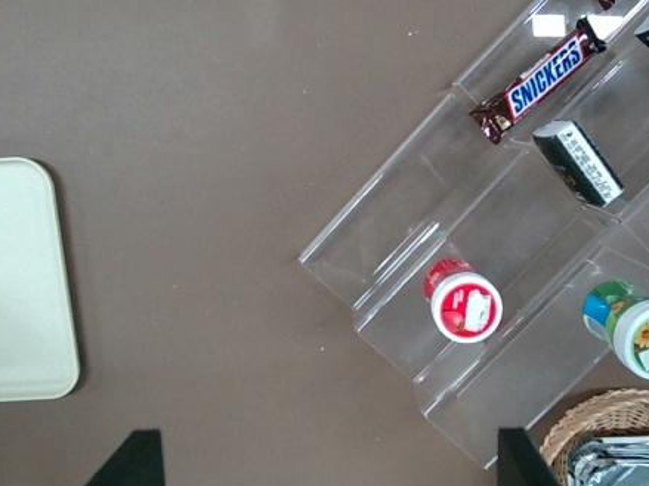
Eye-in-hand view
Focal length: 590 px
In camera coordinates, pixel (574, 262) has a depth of 19.8in.
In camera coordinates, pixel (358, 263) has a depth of 24.1in.
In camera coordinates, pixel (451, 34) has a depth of 22.2in.
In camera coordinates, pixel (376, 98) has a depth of 22.8in.
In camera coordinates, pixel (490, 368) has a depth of 20.8in.
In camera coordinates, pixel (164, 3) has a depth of 23.0in.
